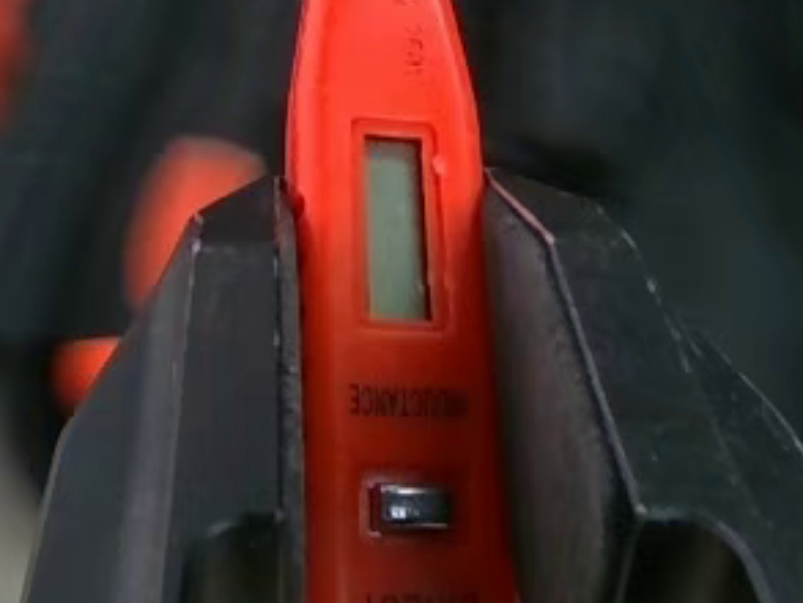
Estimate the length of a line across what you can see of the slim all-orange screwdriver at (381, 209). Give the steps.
Actual size ≈ 1.5 cm
Endpoints: (297, 211), (484, 207)
Size in pixels = √((484 - 297)² + (211 - 207)²) = 187 px
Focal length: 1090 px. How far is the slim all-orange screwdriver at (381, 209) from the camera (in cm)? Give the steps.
Distance = focal length × actual size / size in pixels = 1090 × 1.5 / 187 = 8.7 cm
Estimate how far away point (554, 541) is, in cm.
6.9
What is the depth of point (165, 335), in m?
0.072
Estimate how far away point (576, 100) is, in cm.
18.5
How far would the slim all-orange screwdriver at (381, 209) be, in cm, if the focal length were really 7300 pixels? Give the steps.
Distance = focal length × actual size / size in pixels = 7300 × 1.5 / 187 = 58.6 cm
